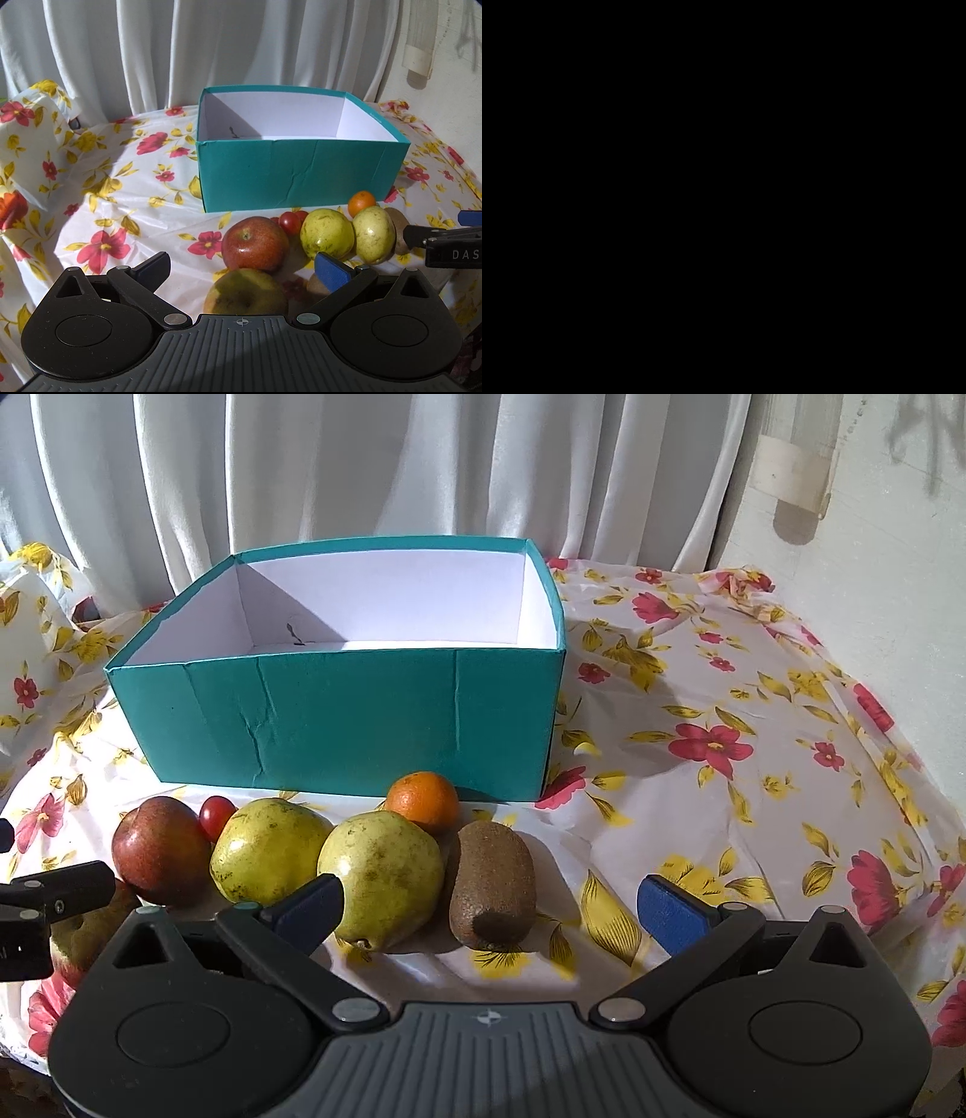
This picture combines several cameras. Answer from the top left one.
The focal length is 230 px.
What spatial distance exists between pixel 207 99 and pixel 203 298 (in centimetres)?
32.3

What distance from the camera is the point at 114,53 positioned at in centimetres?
38.9

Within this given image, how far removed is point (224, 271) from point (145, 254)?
0.094 meters

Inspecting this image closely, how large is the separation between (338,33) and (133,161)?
0.631 meters

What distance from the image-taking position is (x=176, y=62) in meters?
0.432

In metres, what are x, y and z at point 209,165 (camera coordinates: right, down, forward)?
(-0.033, -0.035, 0.233)

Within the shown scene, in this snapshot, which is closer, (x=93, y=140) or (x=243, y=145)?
(x=243, y=145)

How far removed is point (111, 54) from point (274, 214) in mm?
518

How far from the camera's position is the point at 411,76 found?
0.502 metres

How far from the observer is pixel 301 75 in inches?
22.14

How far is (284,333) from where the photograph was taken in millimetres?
55

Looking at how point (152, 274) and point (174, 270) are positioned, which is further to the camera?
point (174, 270)

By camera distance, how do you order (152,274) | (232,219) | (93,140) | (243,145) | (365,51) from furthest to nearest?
(365,51) > (93,140) > (232,219) > (243,145) > (152,274)

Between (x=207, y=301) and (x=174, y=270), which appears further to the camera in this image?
(x=174, y=270)

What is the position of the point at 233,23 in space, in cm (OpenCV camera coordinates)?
(-1.7, -41.6, 41.7)

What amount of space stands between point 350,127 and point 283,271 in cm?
32.4

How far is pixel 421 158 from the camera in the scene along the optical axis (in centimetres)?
42.1

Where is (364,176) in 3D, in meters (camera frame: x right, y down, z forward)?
(0.165, -0.030, 0.266)

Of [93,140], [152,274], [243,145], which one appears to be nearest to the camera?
[152,274]

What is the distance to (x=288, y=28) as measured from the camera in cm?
45.4

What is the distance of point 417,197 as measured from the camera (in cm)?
31.6

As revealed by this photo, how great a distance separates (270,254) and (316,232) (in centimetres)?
5.3

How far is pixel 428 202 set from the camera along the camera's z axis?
30.5 centimetres
